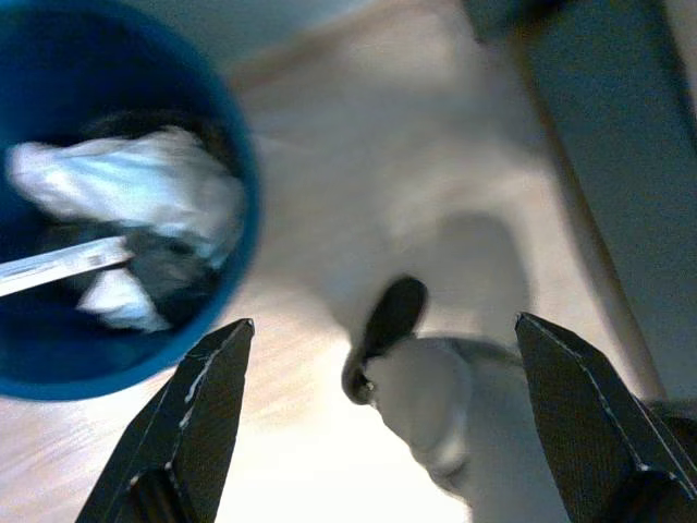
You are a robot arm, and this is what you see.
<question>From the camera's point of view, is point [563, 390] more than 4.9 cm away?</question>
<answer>Yes</answer>
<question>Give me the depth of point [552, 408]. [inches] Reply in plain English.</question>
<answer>From the lens, point [552, 408] is about 3.6 in away.</answer>
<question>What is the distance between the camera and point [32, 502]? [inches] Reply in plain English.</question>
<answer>The distance from the camera to point [32, 502] is 24.5 in.</answer>
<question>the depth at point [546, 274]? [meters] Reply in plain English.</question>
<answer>From where the picture was taken, point [546, 274] is about 0.678 m away.</answer>
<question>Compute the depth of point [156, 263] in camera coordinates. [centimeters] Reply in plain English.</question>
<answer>The camera is separated from point [156, 263] by 46.3 cm.</answer>
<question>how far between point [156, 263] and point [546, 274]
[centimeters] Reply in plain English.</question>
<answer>Point [546, 274] lies at a distance from point [156, 263] of about 54.7 cm.</answer>
